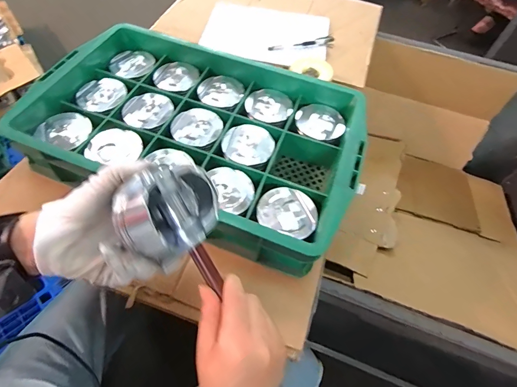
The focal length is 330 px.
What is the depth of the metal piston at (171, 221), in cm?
31.9
